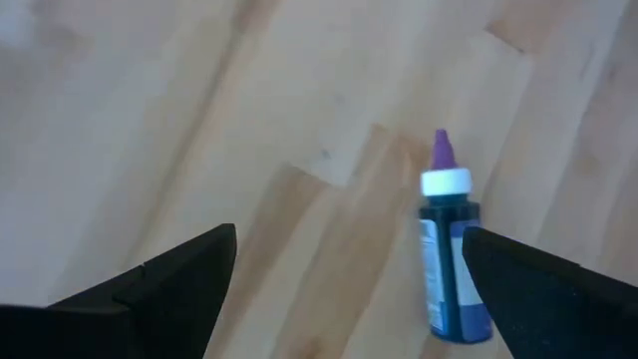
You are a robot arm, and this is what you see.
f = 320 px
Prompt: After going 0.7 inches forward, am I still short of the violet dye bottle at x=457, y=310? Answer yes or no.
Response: yes

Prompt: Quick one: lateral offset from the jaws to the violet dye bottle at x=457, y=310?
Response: Around 62 millimetres right.

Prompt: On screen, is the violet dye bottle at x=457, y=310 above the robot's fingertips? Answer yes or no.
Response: No.

